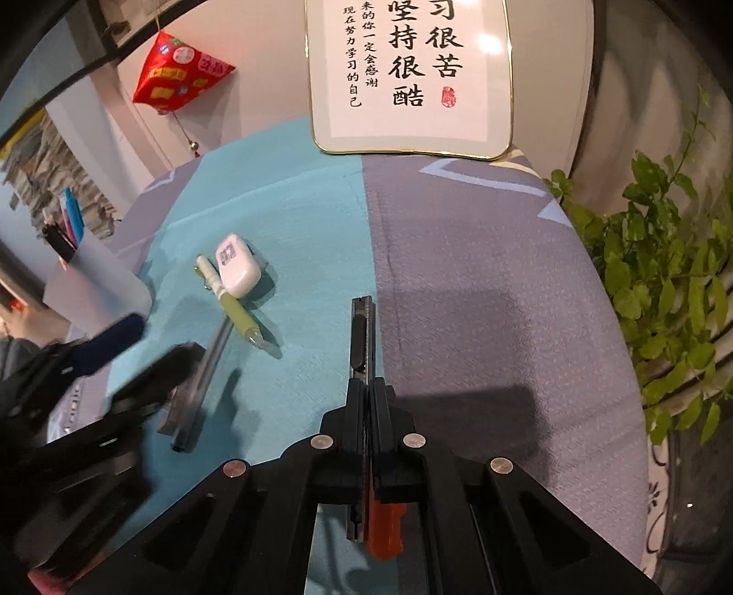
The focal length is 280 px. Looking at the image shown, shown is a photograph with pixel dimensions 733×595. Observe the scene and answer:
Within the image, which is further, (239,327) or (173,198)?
(173,198)

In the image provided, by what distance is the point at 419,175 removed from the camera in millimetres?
212

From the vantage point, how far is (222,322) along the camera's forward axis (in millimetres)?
174

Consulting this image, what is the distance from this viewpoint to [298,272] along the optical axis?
7.30 inches

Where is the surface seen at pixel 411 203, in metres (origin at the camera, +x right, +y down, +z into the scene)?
(0.035, -0.081, 0.198)

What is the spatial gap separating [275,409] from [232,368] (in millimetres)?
42

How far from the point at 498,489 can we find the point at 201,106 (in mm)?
746

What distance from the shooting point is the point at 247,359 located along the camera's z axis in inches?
6.31

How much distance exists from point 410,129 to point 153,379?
10.44 inches

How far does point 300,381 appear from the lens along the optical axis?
147mm

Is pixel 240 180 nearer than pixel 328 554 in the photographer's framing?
No

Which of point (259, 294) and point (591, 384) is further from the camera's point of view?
point (259, 294)

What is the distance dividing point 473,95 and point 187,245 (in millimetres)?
299

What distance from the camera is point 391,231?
0.187 metres

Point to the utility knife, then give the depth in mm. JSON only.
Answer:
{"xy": [361, 333], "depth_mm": 141}

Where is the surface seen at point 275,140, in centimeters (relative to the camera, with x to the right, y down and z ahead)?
(-11.7, -22.6, 30.9)

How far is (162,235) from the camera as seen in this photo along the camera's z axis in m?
0.259

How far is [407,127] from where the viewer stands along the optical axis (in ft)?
0.703
